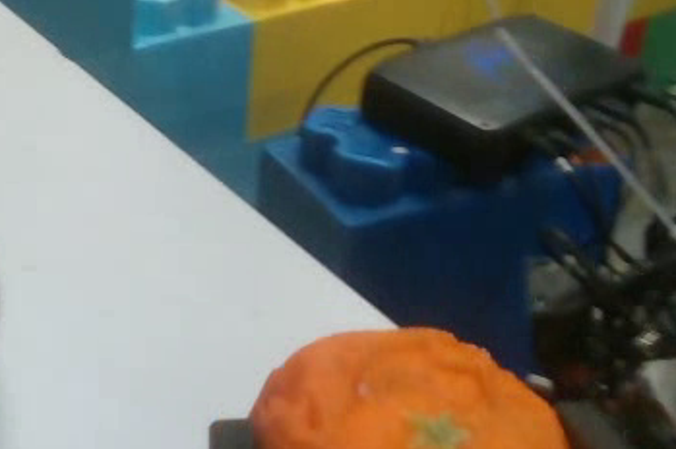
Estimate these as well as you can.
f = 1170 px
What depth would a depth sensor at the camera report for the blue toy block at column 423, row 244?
0.988m
